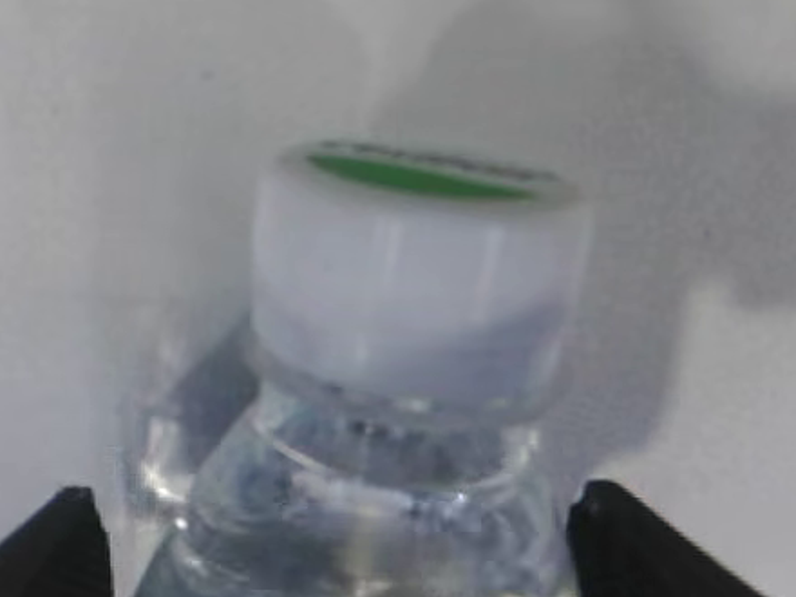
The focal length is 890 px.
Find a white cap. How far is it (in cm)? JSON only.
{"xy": [409, 286], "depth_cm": 10.3}
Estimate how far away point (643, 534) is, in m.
0.101
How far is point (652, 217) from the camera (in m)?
0.115
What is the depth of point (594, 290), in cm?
11.8
